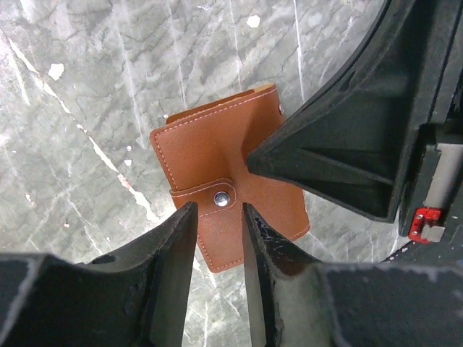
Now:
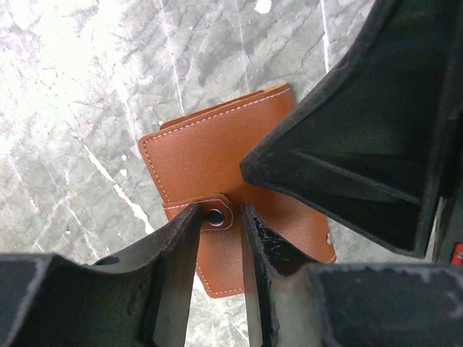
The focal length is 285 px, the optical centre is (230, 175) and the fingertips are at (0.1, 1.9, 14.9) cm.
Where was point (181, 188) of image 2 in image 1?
[189, 175]
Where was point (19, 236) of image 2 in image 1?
[10, 234]
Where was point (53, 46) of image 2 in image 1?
[63, 42]
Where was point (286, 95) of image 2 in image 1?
[273, 93]
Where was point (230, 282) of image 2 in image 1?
[228, 257]
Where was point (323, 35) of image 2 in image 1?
[297, 47]
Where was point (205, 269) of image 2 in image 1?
[207, 246]
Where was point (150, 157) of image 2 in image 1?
[161, 148]
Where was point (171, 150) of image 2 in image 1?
[180, 140]
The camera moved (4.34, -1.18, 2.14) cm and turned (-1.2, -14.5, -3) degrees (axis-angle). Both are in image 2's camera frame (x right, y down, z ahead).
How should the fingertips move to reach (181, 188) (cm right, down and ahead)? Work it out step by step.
In image 1: (189, 175)
Lens distortion: small
Without the rotation = (189, 175) rotated by (1.2, 14.5, 3) degrees = (262, 169)
Shift in x = 262 - 181 = 81 px
Pixels from centre = 262 - 230 = 32 px
Depth = (focal length × move right - pixels from centre × move ahead) / shift = (285 × 4.34 - 32 × 2.14) / 81 = (1236.9 - 68.48) / 81 = 1168.42 / 81 = 14.4 cm
Right of the camera = (x - centre x) × depth / focal length = (181 - 230) × 14.4 / 285 = -2.5 cm
Down from the camera = (y - centre y) × depth / focal length = (188 - 175) × 14.4 / 285 = 0.7 cm
Offset = (right, down, depth) - fingertips = (-2.5, 0.7, 14.4) - (0.1, 1.9, 14.9) = (-2.6, -1.2, -0.5) cm
Would the fingertips close on that exact spot? maybe
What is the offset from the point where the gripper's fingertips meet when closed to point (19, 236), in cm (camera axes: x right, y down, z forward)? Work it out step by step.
In image 1: (10, 234)
Lens distortion: small
Without the rotation = (10, 234) rotated by (1.2, 14.5, 3) degrees = (106, 212)
Shift in x = 106 - 19 = 87 px
Pixels from centre = 106 - 230 = -124 px
Depth = (focal length × move right - pixels from centre × move ahead) / shift = (285 × 4.34 - (-124) × 2.14) / 87 = (1236.9 - (-265.36)) / 87 = 1502.26 / 87 = 17.3 cm
Right of the camera ≈ -13.1 cm
Down from the camera ≈ 3.7 cm
Offset = (right, down, depth) - fingertips = (-13.1, 3.7, 17.3) - (0.1, 1.9, 14.9) = (-13.2, 1.8, 2.4) cm
Would the fingertips close on that exact spot? no
